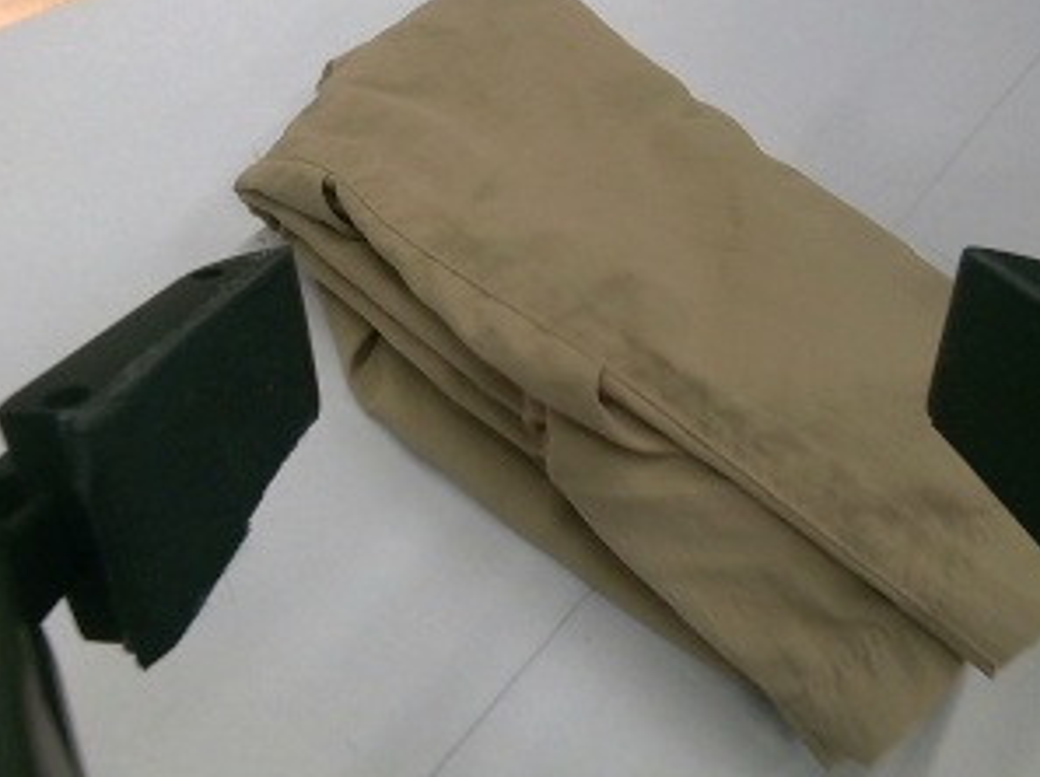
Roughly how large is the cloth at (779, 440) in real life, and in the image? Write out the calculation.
Physical size ≈ 24.4 cm
Edge pixels: (316, 92), (1038, 636)
Size in pixels = √((1038 - 316)² + (636 - 92)²) = 904 px
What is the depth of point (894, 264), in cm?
21.8
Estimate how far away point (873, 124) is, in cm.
33.7
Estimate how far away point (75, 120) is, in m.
0.269
